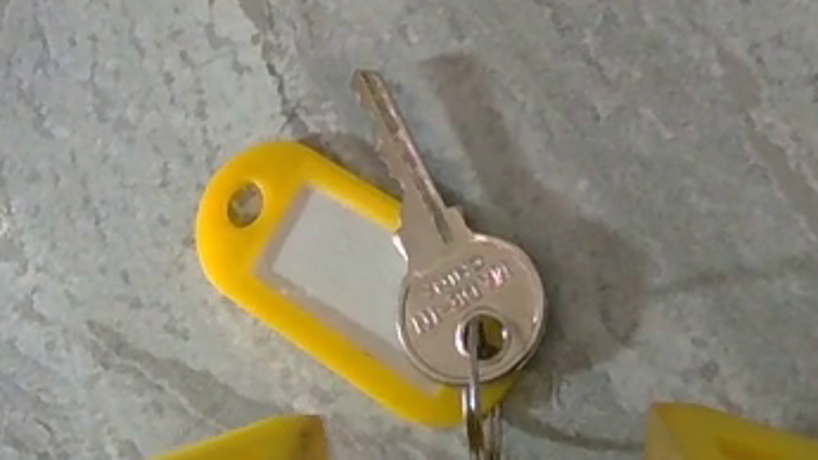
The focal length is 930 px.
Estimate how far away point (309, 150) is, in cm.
12.3
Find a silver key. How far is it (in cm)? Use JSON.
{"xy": [470, 292], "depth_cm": 11.2}
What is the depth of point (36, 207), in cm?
13.6
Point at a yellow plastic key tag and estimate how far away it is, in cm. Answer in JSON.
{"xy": [297, 245], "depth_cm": 12.0}
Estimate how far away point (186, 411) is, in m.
0.121
